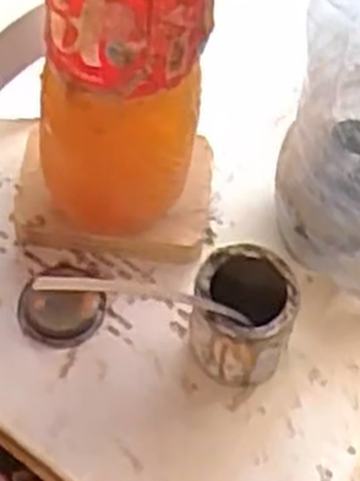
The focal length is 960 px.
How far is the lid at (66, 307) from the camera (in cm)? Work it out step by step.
Edges: (17, 305), (106, 305)
Actual size: about 4.8 cm
Size in pixels = 106 - 17 = 89 px
Distance from the camera = focal length * actual size / size in pixels = 960 * 4.8 / 89 = 51.8 cm
